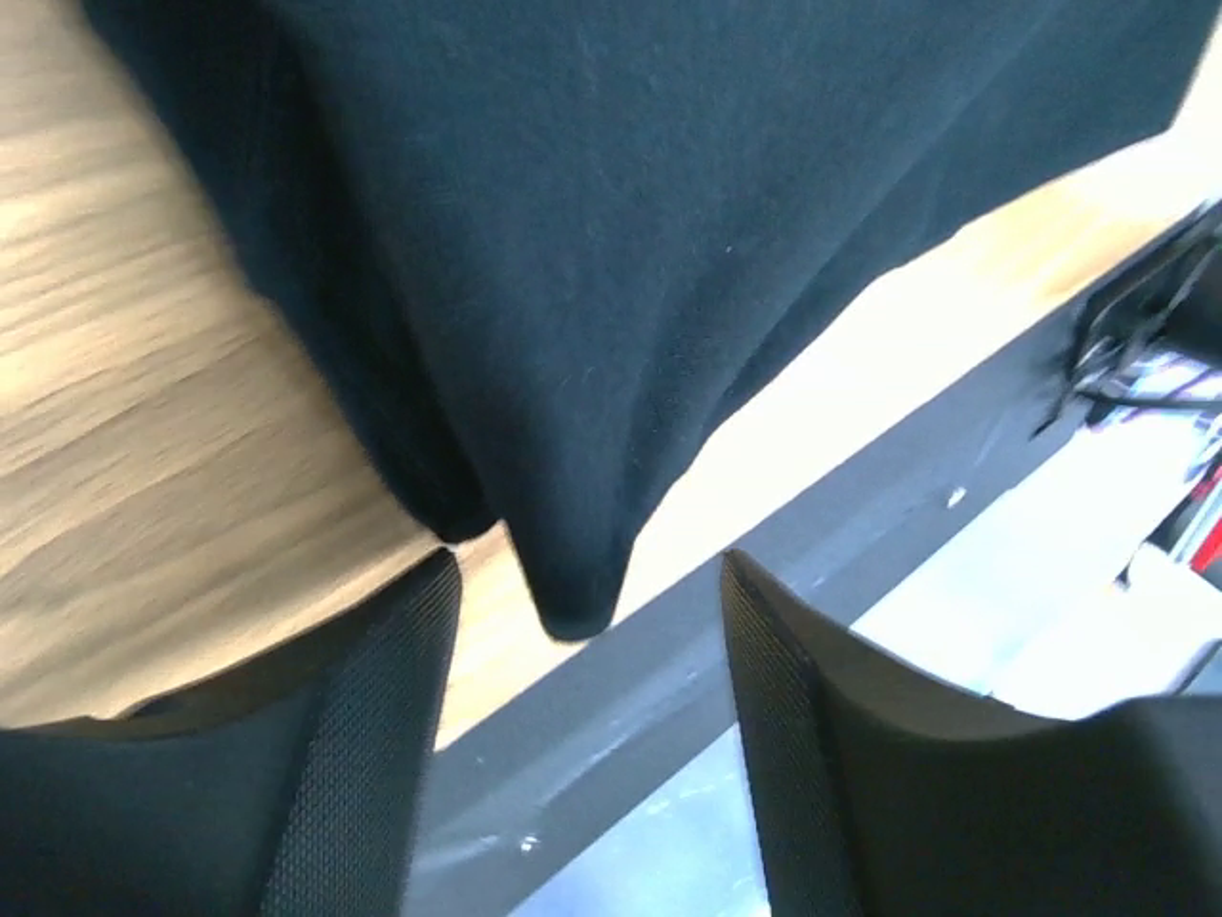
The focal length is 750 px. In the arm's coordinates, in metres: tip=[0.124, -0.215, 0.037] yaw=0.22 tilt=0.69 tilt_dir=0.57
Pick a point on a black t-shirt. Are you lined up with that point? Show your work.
Black t-shirt: at (632, 232)
Going straight down, the gripper lands at: (553, 519)
Error right in the image ~ 0.026 m
Error up in the image ~ 0.054 m
Image right, in the arm's axes = (cos(yaw), sin(yaw)) = (cos(0.22), sin(0.22)) = (0.976, 0.218)
Image up, in the arm's axes = (-sin(yaw), cos(yaw)) = (-0.218, 0.976)
Move = error right * image right + error up * image up = 0.026 * (0.976, 0.218) + 0.054 * (-0.218, 0.976) = (0.014, 0.058) m
New position = tip + move = (0.124, -0.215) + (0.014, 0.058) = (0.138, -0.157) m
Distance to move = sqrt(0.014**2 + 0.058**2) = 0.060 m
Lined up (within 0.02 m)? 0.060 >= 0.02, so no
